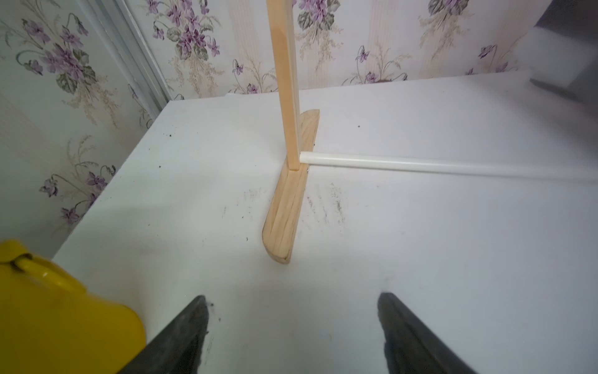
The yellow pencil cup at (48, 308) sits thirteen centimetres from the gripper's fingertips.
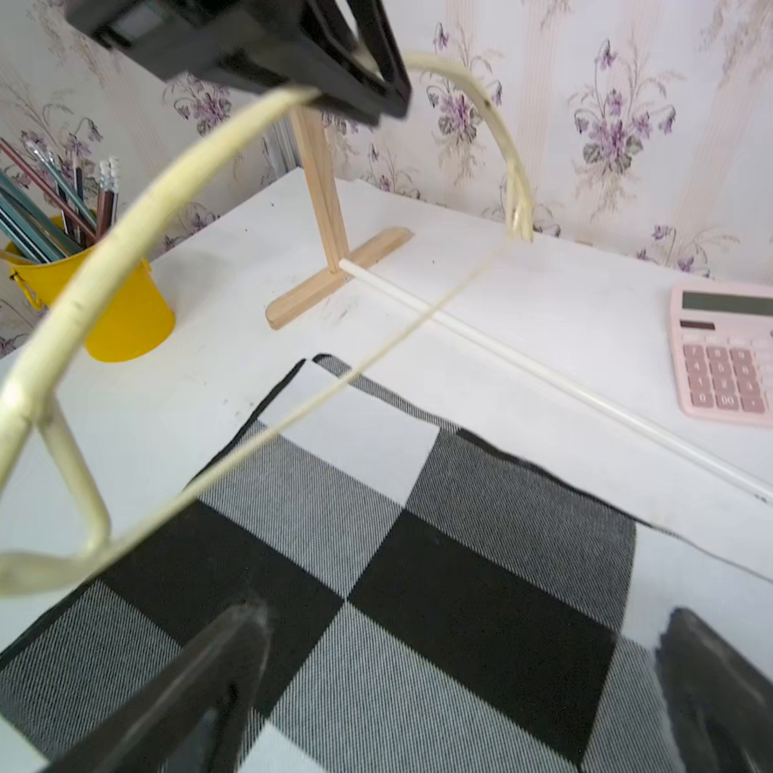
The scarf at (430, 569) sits twenty-three centimetres from the gripper's fingertips.
